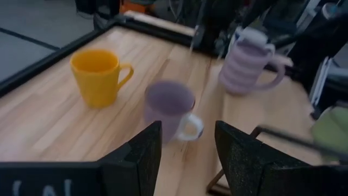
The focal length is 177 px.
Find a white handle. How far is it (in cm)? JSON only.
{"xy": [199, 127], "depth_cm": 28.9}
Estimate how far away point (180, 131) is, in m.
0.313
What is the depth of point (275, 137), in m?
0.173
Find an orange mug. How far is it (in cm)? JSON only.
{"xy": [99, 76], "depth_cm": 31.6}
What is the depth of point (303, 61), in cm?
65.8
